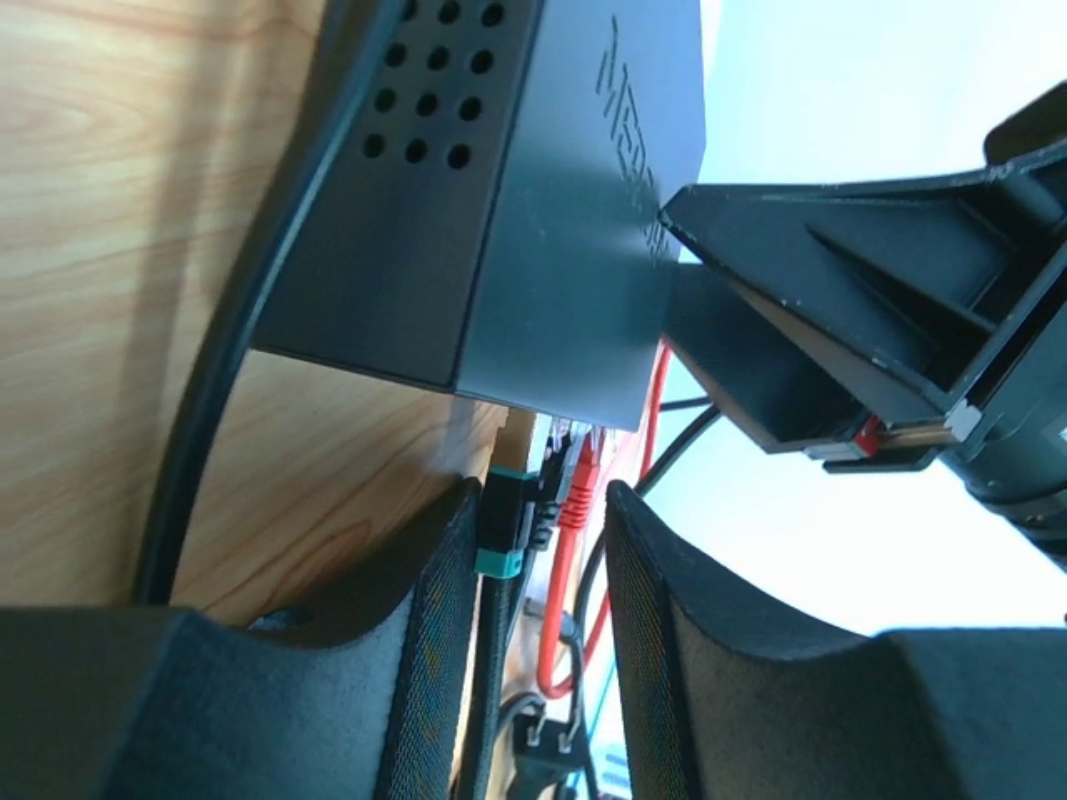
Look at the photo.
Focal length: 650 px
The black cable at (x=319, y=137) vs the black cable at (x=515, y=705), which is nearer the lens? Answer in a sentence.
Between the black cable at (x=319, y=137) and the black cable at (x=515, y=705), the lens is nearest to the black cable at (x=319, y=137).

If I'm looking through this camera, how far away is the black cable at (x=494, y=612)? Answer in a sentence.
In this image, the depth of the black cable at (x=494, y=612) is roughly 13.8 cm.

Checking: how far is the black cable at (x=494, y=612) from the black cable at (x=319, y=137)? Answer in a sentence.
Taking depth into account, the black cable at (x=494, y=612) and the black cable at (x=319, y=137) are 10.2 cm apart.

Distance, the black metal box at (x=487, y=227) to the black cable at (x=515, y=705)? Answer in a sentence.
The distance from the black metal box at (x=487, y=227) to the black cable at (x=515, y=705) is 20.4 cm.

